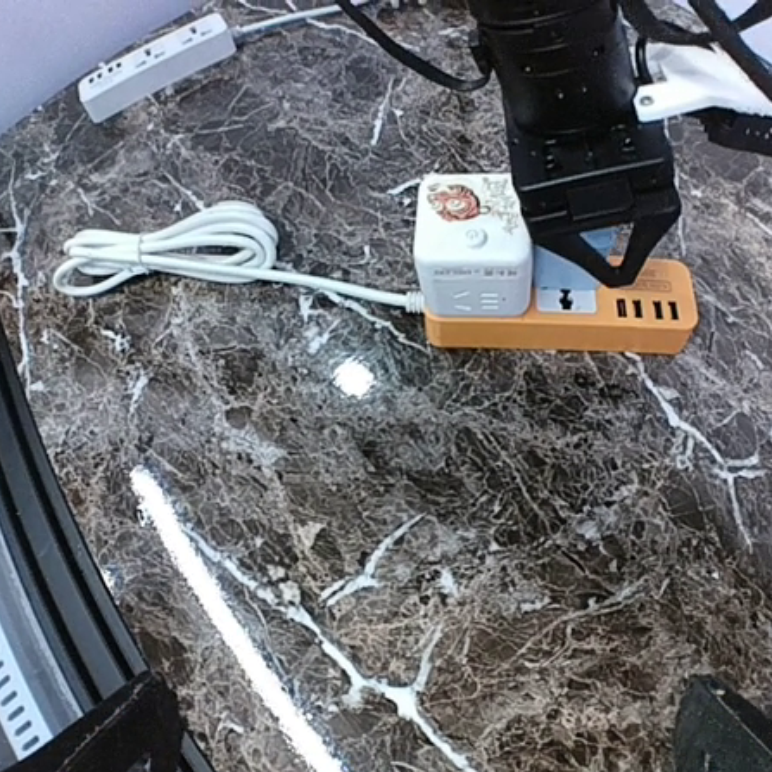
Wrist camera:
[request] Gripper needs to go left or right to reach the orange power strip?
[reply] right
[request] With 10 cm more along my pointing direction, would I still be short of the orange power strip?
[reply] yep
